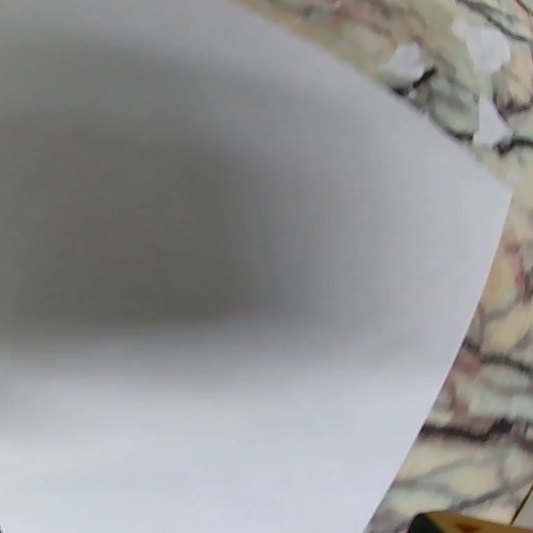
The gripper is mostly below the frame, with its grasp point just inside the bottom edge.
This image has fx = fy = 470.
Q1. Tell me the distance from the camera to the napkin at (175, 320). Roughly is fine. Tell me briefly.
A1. Roughly 14 centimetres from the viewpoint.

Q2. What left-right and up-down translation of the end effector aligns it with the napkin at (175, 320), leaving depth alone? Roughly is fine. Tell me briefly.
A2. 0 centimetres left and 2 centimetres up.

